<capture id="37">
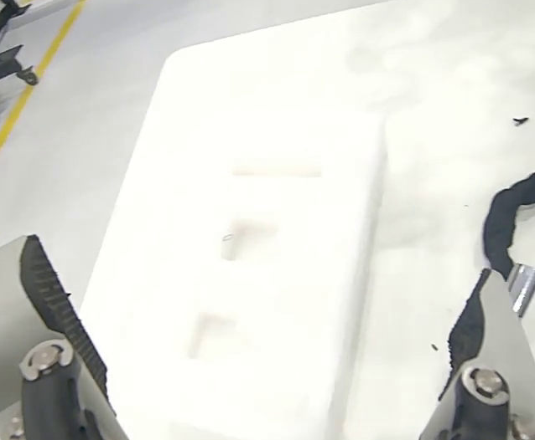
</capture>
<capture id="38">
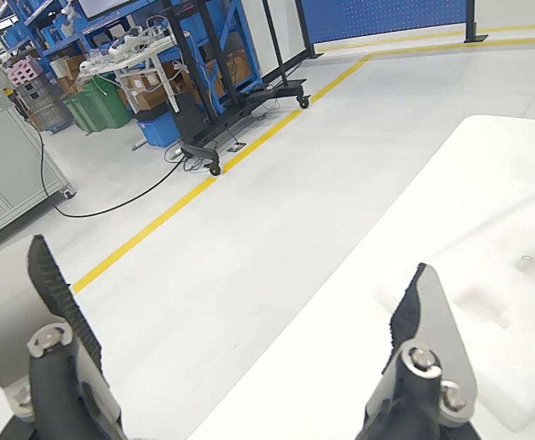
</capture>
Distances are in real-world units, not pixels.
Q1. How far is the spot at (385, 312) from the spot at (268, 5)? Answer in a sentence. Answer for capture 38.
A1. As the crow flies, the spot at (385, 312) to the spot at (268, 5) is 352.2 centimetres.

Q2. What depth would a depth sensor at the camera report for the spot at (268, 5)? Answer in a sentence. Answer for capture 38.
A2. The distance from the camera to the spot at (268, 5) comes out to 323.8 centimetres.

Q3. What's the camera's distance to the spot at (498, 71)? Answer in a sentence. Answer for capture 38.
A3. Looking through the camera, the spot at (498, 71) is about 224.1 centimetres away.

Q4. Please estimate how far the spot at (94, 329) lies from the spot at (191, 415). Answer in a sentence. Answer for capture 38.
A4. A string stretched from the spot at (94, 329) to the spot at (191, 415) would measure 69.4 centimetres.

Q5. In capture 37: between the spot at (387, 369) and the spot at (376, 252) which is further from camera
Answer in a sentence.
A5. Of the spot at (387, 369) and the spot at (376, 252), the more remote from the camera is the spot at (376, 252).

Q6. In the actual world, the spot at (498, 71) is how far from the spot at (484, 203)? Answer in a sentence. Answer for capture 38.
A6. The direct distance between the spot at (498, 71) and the spot at (484, 203) works out to 228.5 centimetres.

